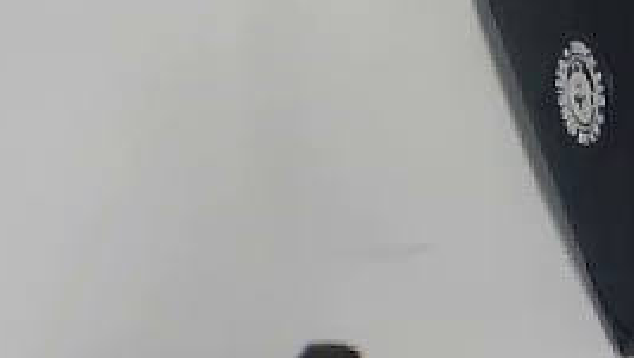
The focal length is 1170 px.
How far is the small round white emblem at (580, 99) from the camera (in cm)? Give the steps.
Real span ≈ 3.5 cm
Endpoints: (580, 41), (580, 144)
Apparent span = 144 − 41 = 103 px
Distance from the camera = focal length × real span ÷ apparent span = 1170 × 3.5 ÷ 103 = 39.8 cm
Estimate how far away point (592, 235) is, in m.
0.387
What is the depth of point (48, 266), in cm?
40.7
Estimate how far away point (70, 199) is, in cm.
42.6
